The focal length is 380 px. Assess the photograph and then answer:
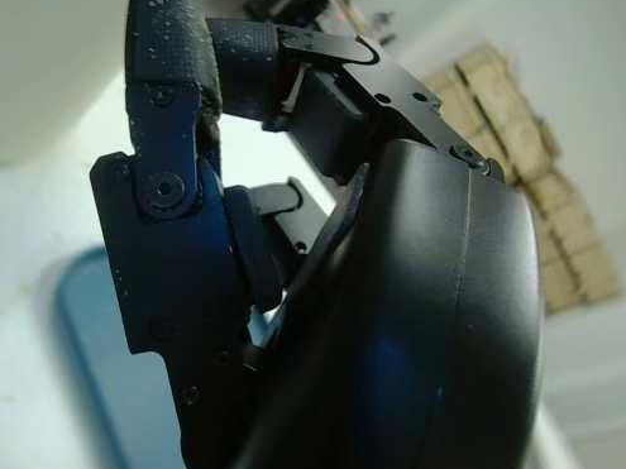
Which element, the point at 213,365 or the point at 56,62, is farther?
the point at 56,62

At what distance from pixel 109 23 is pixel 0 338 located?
0.16 m

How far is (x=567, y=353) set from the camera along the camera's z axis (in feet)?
10.13

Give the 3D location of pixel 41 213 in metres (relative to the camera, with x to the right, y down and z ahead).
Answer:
(-0.162, -0.013, 0.211)

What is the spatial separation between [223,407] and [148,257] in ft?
0.11

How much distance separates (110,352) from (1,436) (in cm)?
6.4

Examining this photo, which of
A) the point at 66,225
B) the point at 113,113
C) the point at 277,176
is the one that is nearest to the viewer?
the point at 66,225

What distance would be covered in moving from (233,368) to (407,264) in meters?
0.04

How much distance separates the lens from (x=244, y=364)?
7.4cm

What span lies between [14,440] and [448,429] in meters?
0.19

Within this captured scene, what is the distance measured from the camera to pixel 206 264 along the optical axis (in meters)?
0.07

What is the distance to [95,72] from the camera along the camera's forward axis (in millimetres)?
179

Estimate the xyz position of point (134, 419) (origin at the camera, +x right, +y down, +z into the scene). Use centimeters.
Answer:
(-10.1, 10.5, 20.7)

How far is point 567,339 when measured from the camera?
10.128 feet

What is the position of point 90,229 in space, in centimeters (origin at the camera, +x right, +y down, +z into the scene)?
(-14.5, -0.3, 23.5)

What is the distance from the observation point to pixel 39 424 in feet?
0.55

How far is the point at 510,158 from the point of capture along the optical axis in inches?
108.42

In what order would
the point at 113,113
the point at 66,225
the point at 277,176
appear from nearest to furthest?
1. the point at 66,225
2. the point at 113,113
3. the point at 277,176

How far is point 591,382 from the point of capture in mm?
3013

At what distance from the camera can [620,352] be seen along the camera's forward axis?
2940 mm

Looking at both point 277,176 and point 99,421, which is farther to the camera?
point 277,176

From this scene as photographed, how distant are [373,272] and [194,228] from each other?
36mm

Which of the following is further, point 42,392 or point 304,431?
point 42,392
